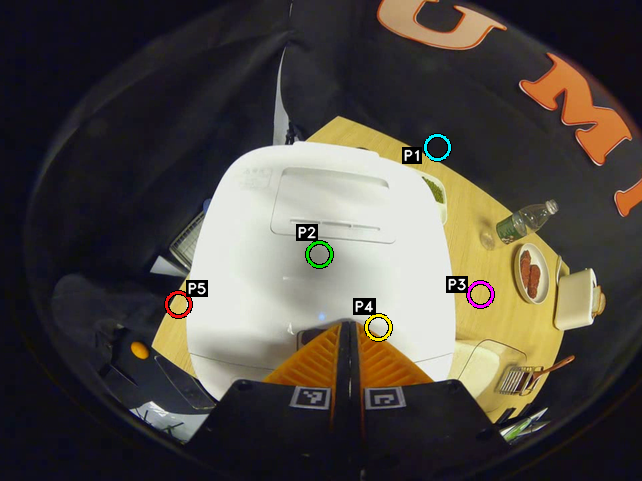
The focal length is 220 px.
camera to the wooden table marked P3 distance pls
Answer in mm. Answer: I'd estimate 333 mm.
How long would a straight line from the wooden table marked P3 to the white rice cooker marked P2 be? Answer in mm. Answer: I'd say 384 mm.
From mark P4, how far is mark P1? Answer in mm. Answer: Estimated: 617 mm.
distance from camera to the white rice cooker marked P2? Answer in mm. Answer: Roughly 157 mm from the viewpoint.
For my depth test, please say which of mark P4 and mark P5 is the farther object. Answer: Mark P5 is deeper.
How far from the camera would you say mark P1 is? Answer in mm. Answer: The camera is 510 mm from mark P1.
